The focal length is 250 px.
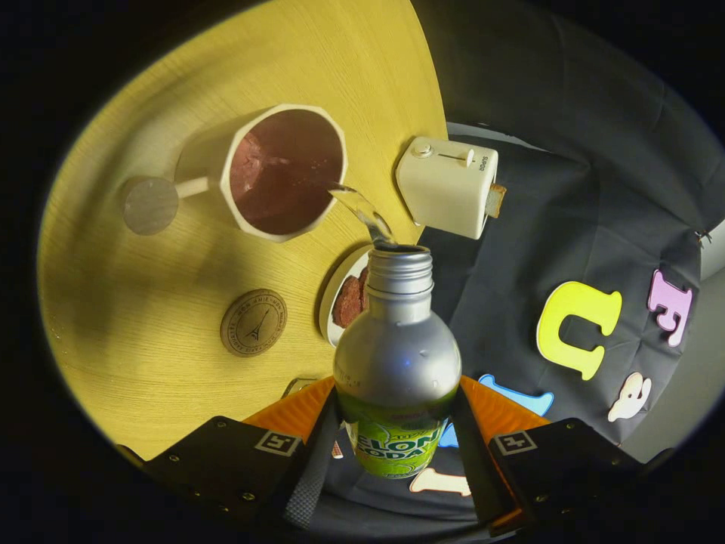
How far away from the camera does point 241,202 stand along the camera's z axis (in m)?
0.173

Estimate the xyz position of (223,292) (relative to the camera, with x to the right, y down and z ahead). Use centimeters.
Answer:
(-13.9, 2.2, 21.9)

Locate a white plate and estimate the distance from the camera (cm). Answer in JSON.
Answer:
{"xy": [334, 291], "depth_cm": 33.5}

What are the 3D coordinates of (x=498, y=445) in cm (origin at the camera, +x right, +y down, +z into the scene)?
(4.4, 6.9, 5.5)

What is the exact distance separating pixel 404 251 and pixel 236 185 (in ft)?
0.511

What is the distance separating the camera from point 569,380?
0.488m

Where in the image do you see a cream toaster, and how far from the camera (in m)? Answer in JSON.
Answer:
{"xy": [447, 184], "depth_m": 0.360}

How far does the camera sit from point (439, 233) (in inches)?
28.79

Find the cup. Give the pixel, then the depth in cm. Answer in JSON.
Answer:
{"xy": [285, 171], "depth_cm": 17.0}

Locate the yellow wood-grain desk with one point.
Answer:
[137, 363]

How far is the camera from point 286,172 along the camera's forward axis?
0.558 feet

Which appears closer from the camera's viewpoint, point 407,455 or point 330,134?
point 407,455

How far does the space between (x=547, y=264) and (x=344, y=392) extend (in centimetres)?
76.9

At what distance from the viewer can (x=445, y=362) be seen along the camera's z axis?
0.096 m

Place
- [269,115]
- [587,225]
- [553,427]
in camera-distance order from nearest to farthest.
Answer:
[553,427] < [269,115] < [587,225]

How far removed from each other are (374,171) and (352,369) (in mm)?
346

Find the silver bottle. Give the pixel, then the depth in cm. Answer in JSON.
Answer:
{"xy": [397, 355], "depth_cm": 9.3}

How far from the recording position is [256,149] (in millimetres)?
159

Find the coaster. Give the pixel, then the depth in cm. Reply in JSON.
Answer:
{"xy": [252, 323], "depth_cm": 25.5}

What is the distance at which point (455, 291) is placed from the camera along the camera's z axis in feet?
2.212

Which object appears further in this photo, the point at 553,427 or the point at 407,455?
the point at 407,455

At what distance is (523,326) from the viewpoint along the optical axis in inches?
23.14

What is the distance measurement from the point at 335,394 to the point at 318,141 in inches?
6.84
